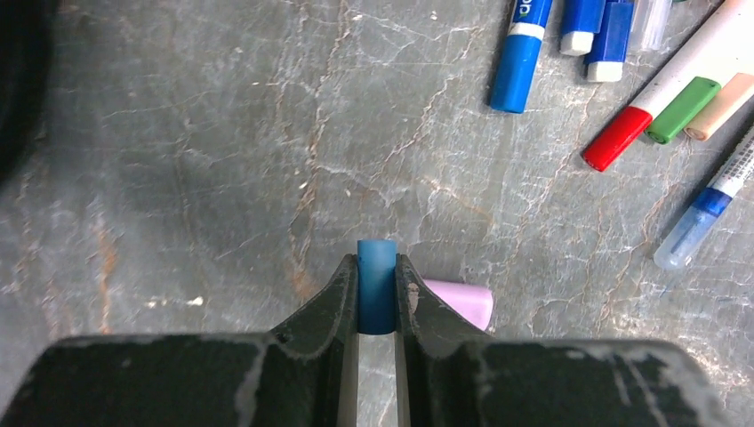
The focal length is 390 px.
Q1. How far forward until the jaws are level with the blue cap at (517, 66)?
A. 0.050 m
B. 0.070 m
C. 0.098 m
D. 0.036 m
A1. B.

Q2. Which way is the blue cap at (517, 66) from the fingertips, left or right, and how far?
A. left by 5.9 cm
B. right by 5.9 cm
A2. B.

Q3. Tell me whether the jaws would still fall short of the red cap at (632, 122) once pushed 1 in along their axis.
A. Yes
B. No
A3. A.

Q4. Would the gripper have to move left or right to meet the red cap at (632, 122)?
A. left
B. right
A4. B.

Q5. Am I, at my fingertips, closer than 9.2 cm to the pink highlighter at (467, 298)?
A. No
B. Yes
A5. B.

